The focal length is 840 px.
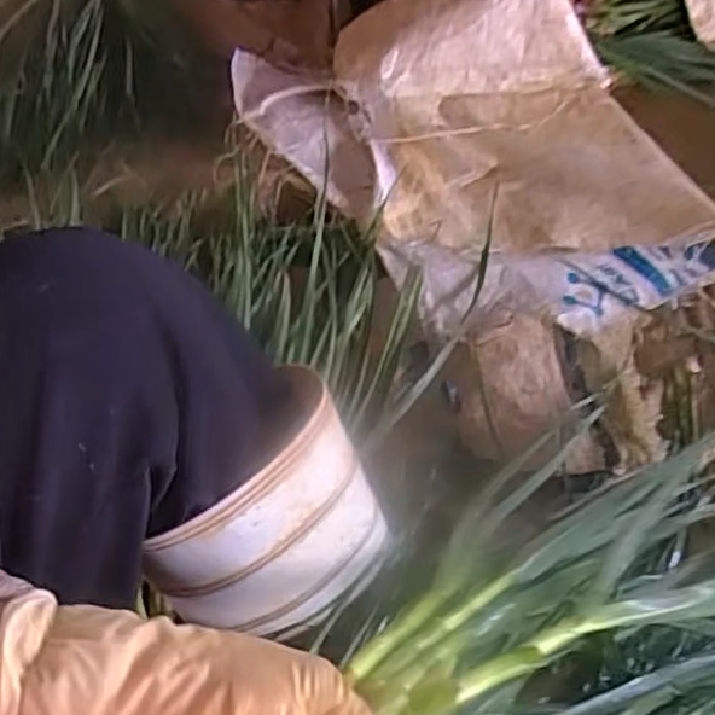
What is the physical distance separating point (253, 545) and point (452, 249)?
1.814 feet

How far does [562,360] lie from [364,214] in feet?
0.902

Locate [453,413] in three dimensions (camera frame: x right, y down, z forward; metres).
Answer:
(0.091, 0.059, 0.814)

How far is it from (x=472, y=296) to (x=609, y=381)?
0.167 m

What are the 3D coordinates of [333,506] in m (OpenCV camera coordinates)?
(-0.014, 0.088, 0.477)

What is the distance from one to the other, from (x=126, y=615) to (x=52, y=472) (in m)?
0.073

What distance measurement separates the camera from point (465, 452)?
0.804m

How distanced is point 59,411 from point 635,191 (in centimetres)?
79.0

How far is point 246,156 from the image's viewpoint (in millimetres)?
1032

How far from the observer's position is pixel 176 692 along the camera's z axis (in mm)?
313

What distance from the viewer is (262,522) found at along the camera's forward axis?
0.448 meters

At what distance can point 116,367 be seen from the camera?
0.376 meters

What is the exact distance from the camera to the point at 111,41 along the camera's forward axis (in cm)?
123.5

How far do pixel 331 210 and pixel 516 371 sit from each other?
0.964 feet

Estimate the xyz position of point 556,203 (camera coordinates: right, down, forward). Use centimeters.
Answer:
(22.2, -16.6, 99.7)

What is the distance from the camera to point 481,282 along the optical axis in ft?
2.989

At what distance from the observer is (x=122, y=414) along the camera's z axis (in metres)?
0.377

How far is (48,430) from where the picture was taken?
0.358 meters
